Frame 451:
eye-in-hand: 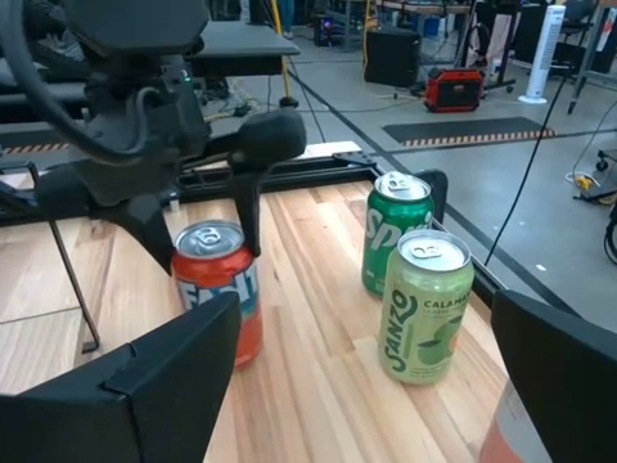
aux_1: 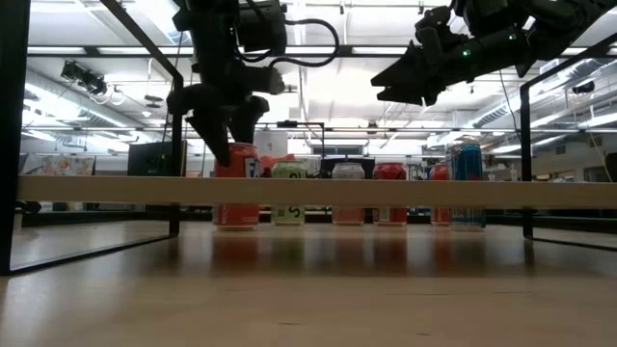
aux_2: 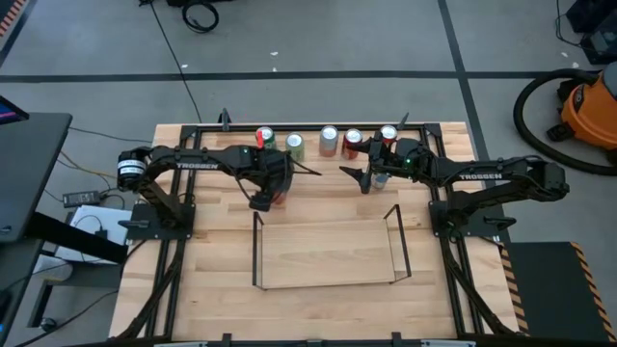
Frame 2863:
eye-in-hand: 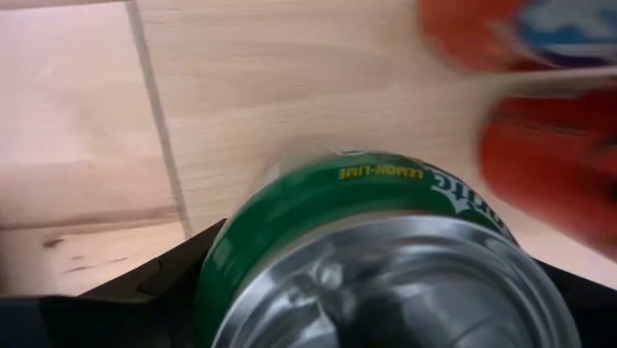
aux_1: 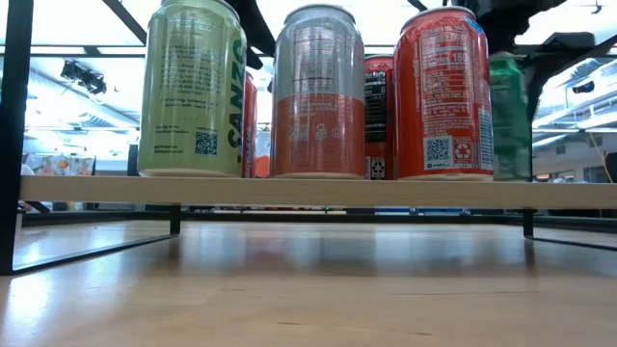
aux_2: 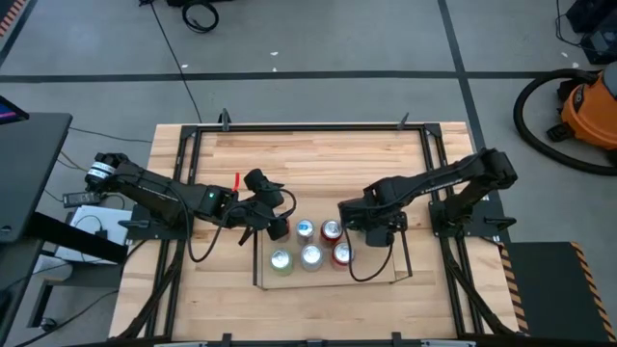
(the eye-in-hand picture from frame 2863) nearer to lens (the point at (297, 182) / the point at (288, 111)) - The point at (297, 182)
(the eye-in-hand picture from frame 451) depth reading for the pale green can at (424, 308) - 300 millimetres
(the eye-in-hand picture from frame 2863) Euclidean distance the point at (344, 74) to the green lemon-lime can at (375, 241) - 119 millimetres
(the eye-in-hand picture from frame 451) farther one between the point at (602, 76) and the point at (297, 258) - The point at (602, 76)
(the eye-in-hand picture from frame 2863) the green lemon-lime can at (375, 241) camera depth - 54 millimetres
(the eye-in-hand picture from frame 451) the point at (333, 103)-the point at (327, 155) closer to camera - The point at (327, 155)
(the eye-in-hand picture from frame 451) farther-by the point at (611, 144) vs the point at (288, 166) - 2395 millimetres
